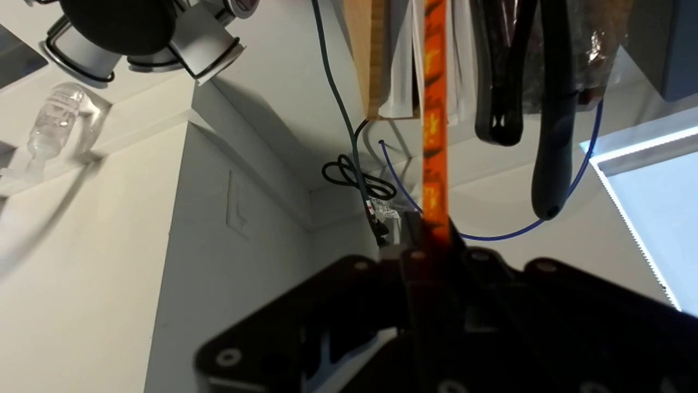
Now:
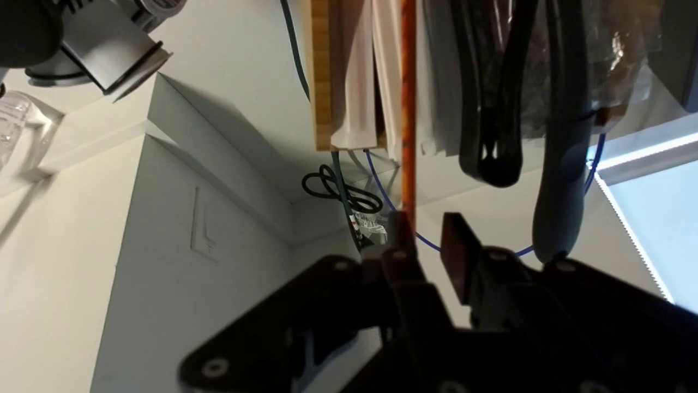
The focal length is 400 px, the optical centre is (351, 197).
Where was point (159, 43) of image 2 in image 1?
[237, 39]
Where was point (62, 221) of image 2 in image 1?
[115, 197]
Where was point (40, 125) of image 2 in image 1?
[90, 114]
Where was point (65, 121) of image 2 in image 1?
[112, 110]
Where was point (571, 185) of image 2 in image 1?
[562, 150]
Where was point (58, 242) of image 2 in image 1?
[113, 215]
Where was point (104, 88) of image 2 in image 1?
[195, 74]
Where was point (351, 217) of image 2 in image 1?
[367, 202]
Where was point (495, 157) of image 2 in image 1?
[502, 125]
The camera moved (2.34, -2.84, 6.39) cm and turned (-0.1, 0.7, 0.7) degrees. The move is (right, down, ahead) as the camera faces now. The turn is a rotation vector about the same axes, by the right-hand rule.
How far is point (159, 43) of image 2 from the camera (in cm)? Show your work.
In image 1: (237, 39)
Lens distortion: small
Without the rotation = (237, 39) rotated by (0.1, -0.7, -0.7) degrees = (230, 39)
Shift in x = 230 − 159 = 71 px
Pixels from centre = 230 − 351 = -121 px
Depth = (focal length × move right − pixels from centre × move ahead) / shift = (400 × 2.34 − (-121) × 6.39) / 71 = (936 − (-773.19)) / 71 = 1709.19 / 71 = 24.1 cm
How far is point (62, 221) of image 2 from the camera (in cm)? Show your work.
In image 1: (115, 197)
Lens distortion: small
Without the rotation = (115, 197) rotated by (0.1, -0.7, -0.7) degrees = (108, 199)
Shift in x = 108 − 62 = 46 px
Pixels from centre = 108 − 351 = -243 px
Depth = (focal length × move right − pixels from centre × move ahead) / shift = (400 × 2.34 − (-243) × 6.39) / 46 = (936 − (-1552.77)) / 46 = 2488.77 / 46 = 54.1 cm
